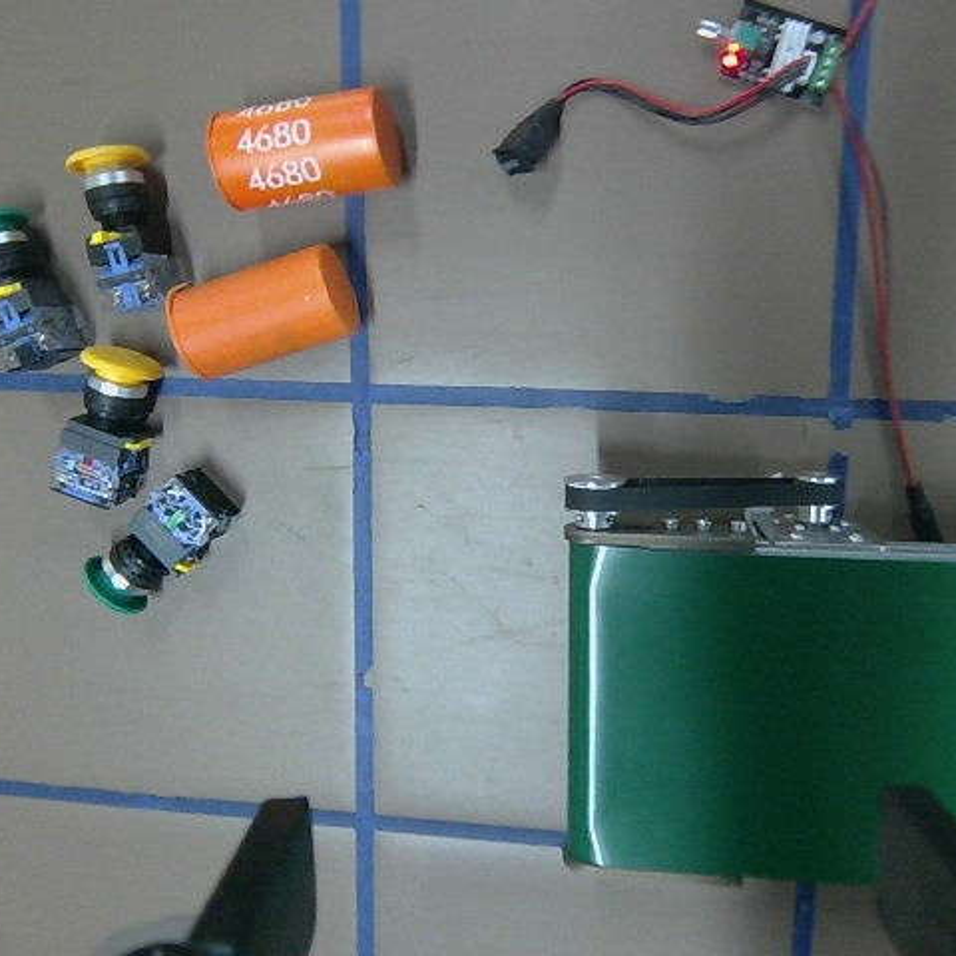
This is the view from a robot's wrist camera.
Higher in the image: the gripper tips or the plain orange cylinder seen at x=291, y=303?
the plain orange cylinder seen at x=291, y=303

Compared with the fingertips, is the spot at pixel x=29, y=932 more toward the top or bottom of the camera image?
bottom

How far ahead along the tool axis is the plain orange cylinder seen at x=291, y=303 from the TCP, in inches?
11.3 in

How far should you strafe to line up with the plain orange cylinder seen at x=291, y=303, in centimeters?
left by 12.0 cm

